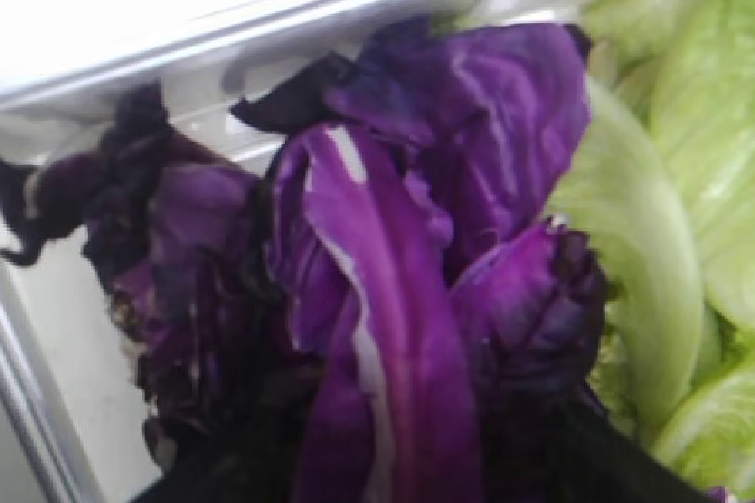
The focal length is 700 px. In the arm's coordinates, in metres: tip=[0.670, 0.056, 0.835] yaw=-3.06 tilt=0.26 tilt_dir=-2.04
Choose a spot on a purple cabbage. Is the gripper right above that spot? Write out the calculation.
Purple cabbage: pixel (409, 270)
Where the gripper would land: (413, 447)
Offset right in the picture ≈ 0.001 m
Offset up in the picture ≈ 0.031 m
Picture right, in the arm's axes = (cos(yaw), sin(yaw)) = (cos(-3.06), sin(-3.06)) = (-0.997, -0.082)
Picture up, in the arm's axes = (-sin(yaw), cos(yaw)) = (0.082, -0.997)
Move = offset right × picture right + offset up × picture up = 0.001 × (-0.997, -0.082) + 0.031 × (0.082, -0.997) = (0.002, -0.031) m
Goal = tip + move = (0.670, 0.056) + (0.002, -0.031) = (0.672, 0.025) m
Length of the move = √(0.002² + (-0.031)²) = 0.031 m
Lined up (within 0.02 m)? 0.031 ≥ 0.02, so no
